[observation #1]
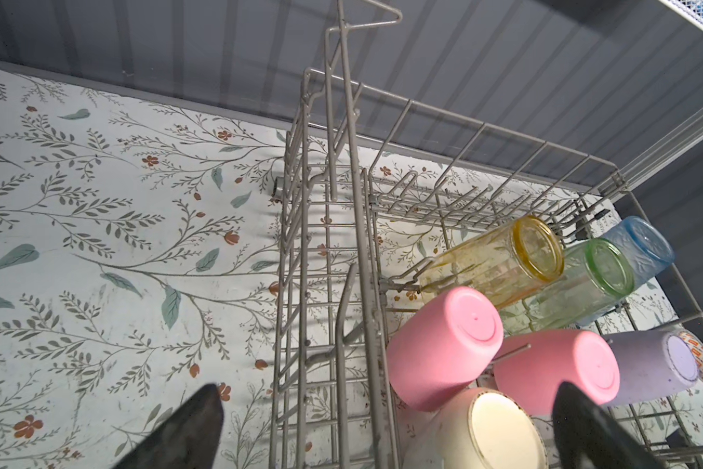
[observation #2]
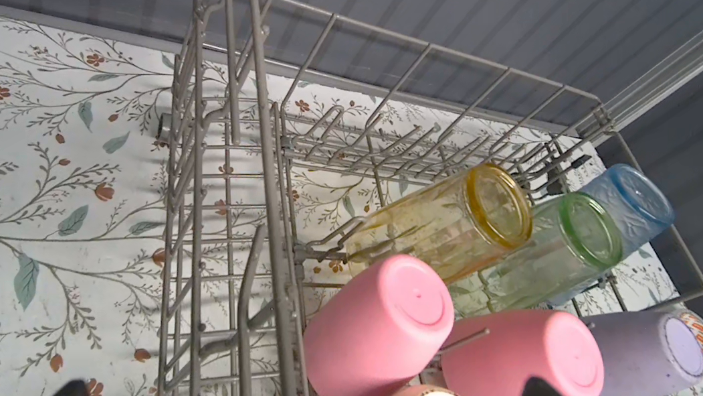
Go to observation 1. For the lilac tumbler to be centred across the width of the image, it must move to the left.
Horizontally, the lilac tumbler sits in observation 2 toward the right.
